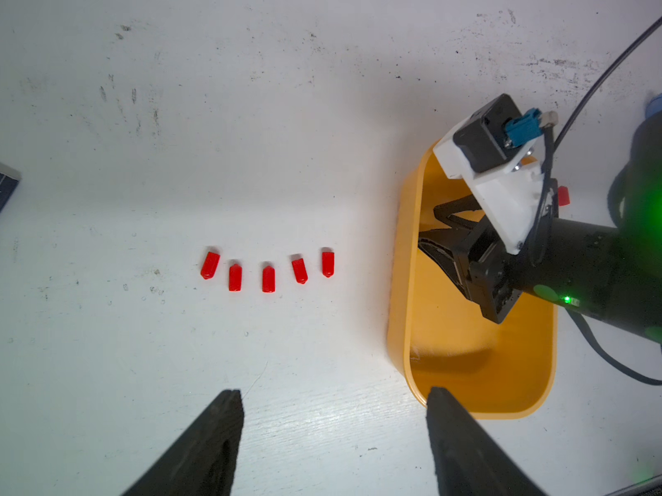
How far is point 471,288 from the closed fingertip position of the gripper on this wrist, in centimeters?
16.7

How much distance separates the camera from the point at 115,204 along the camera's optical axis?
0.844 feet

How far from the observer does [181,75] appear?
280 mm

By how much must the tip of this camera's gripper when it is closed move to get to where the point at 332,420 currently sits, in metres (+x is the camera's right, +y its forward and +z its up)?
(-0.001, 0.185, -0.113)

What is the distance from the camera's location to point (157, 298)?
0.846ft

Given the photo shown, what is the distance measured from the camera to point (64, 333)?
24.1 cm

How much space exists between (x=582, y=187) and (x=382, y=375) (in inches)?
14.67

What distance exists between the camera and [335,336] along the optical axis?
28.9cm

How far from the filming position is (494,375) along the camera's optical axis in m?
0.302

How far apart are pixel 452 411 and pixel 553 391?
0.377m

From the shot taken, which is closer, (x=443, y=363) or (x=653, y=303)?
(x=653, y=303)

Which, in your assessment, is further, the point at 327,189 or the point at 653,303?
the point at 327,189

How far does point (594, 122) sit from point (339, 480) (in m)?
0.555

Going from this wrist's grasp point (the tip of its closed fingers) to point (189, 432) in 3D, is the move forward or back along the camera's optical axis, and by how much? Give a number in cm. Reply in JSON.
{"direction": "back", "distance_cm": 2.1}

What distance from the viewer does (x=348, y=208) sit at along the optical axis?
0.996 feet

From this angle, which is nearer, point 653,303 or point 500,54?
point 653,303

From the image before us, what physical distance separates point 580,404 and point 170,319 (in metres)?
0.489

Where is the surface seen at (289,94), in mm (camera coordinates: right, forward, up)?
(-45, 301, 156)

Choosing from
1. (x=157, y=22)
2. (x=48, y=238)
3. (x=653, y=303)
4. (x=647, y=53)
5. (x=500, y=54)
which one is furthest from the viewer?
(x=647, y=53)

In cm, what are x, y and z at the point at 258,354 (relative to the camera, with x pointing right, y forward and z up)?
(-7.0, 27.2, -9.6)

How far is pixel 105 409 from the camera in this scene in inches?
9.54

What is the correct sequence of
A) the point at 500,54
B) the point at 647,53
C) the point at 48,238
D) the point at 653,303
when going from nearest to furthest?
1. the point at 653,303
2. the point at 48,238
3. the point at 500,54
4. the point at 647,53

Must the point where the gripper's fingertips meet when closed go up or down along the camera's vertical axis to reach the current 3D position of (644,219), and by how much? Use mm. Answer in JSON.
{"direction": "up", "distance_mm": 62}

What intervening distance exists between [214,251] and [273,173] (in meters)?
0.094

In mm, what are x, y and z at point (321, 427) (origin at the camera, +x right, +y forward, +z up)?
(-9, 278, -167)

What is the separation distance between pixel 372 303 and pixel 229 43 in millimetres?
299

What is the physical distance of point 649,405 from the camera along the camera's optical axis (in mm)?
372
